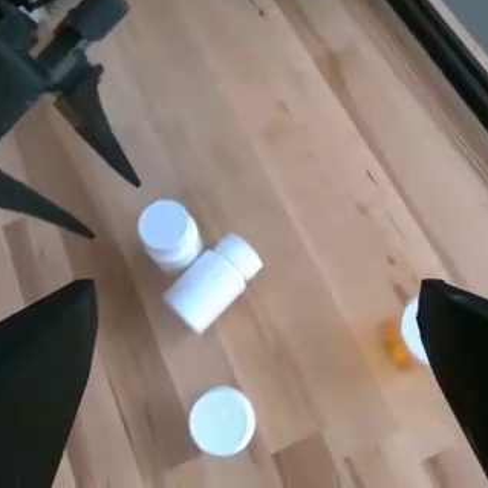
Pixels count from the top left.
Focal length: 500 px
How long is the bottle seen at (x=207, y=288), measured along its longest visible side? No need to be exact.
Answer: Around 7 centimetres
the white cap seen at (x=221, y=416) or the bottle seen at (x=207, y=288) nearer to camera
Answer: The white cap
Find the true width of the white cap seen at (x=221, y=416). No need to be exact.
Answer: Around 4 centimetres
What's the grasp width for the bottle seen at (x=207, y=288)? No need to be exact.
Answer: Around 4 centimetres
